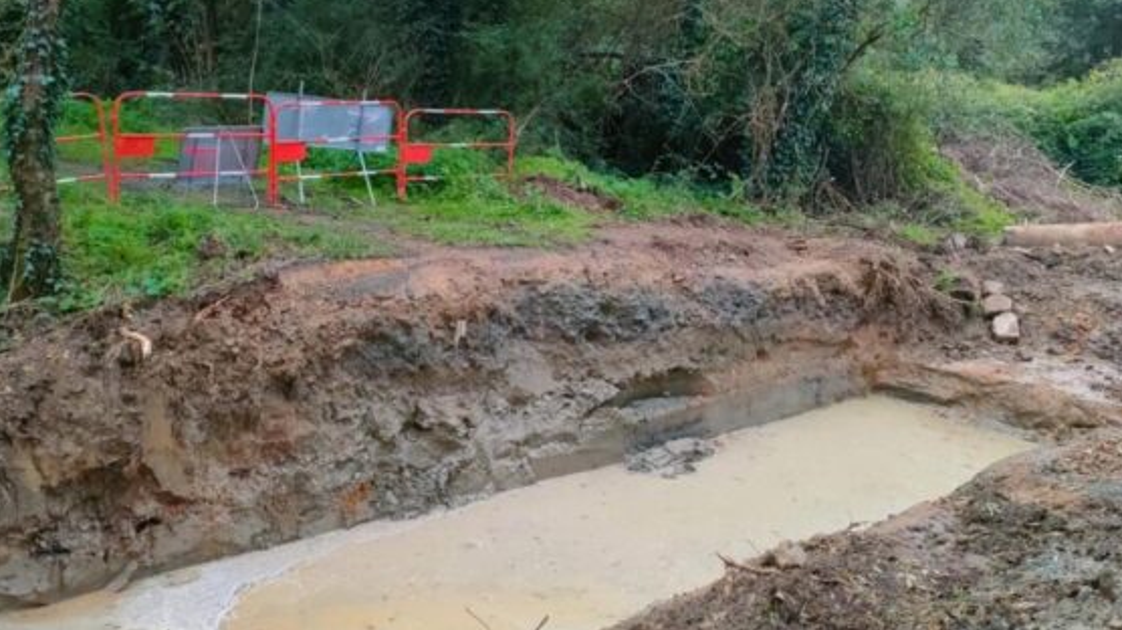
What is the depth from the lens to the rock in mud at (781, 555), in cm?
566.4
